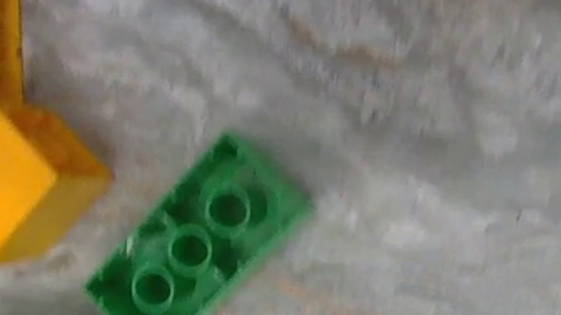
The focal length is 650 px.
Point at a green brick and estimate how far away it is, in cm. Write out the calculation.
Pixel: (232, 209)
Edges: (153, 210), (233, 286)
Apparent size = √((233 − 153)² + (286 − 210)²) = 110 px
Actual size ≈ 3.2 cm
Distance from the camera = focal length × actual size ÷ apparent size = 650 × 3.2 ÷ 110 = 18.9 cm
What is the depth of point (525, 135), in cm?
18.3
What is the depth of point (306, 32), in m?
0.194
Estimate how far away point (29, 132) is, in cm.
18.7
